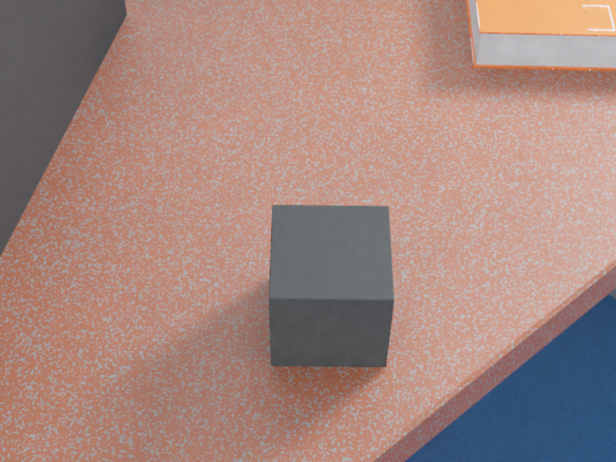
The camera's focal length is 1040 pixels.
Camera distance of point (447, 377) in cm? 45.9
From where the camera sits, does point (601, 209) lie nearer than point (313, 433)? Write 1 for yes and 0 for no. 0
Work out how far the block at (330, 286) is from point (286, 287). Measure in cm. 1.8
Estimate the real-world distance between point (447, 377) and point (601, 209). Measure in cm. 13.0
Which sits in front relative to the camera, point (407, 266) or the block at (330, 286)? block at (330, 286)
